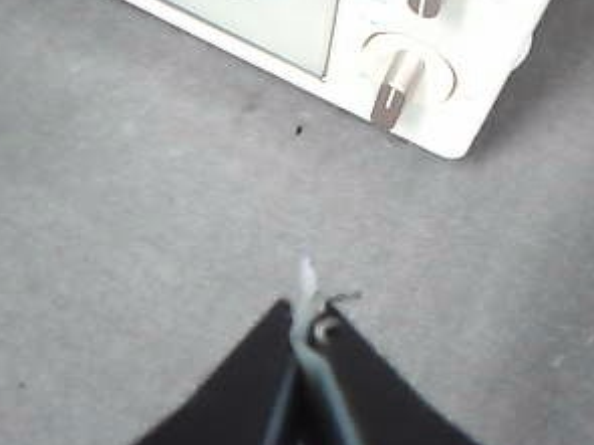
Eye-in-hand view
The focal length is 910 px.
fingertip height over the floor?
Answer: ~229 millimeters.
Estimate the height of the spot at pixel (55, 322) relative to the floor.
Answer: ~0 millimeters.
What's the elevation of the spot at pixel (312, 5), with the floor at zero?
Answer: ~86 millimeters.
